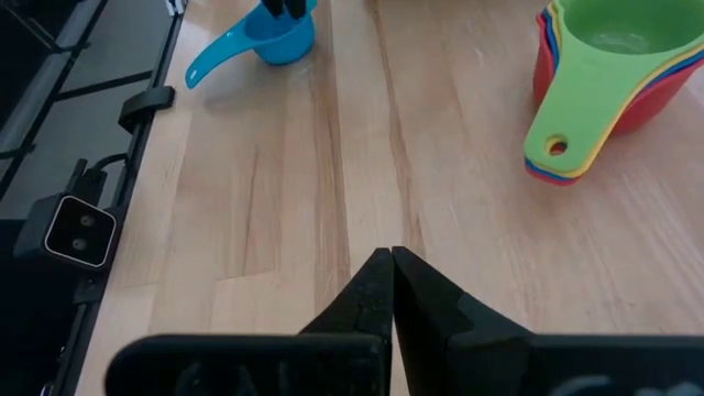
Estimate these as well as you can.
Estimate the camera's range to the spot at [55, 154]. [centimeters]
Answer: 179.2 cm
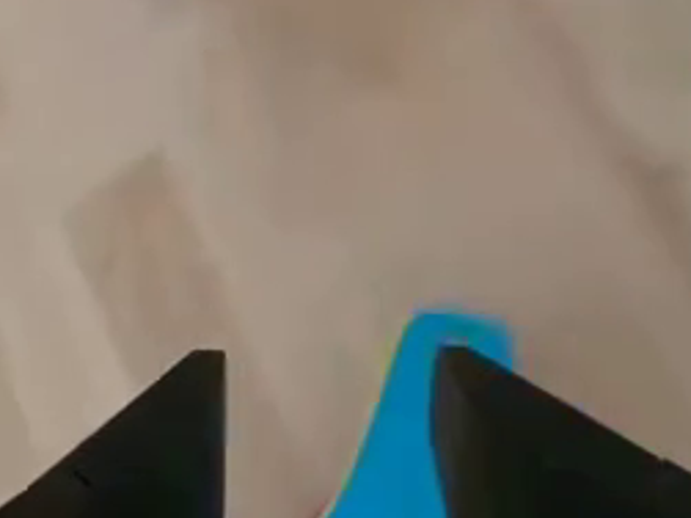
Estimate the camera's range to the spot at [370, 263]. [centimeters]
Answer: 31.0 cm
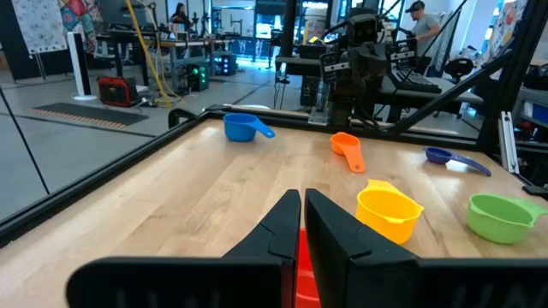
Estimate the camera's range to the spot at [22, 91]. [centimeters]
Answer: 429.7 cm
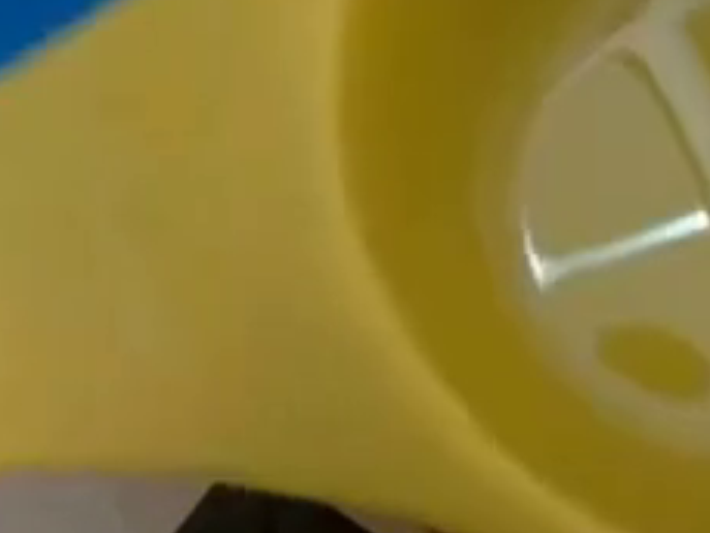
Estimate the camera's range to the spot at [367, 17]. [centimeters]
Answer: 7.9 cm
